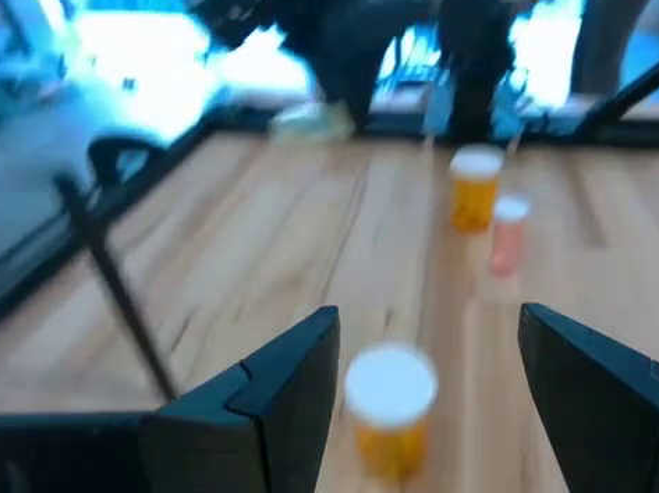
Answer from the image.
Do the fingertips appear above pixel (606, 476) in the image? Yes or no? yes
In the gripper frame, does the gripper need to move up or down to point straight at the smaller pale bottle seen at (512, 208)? down
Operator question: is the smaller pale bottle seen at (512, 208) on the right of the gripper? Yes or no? yes
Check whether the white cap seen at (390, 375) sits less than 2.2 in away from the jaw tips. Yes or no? no
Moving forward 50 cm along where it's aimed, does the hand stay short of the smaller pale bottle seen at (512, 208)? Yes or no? no
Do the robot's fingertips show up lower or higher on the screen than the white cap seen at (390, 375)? higher
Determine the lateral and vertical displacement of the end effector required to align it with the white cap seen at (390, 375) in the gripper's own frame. 0.4 in left and 3.2 in down
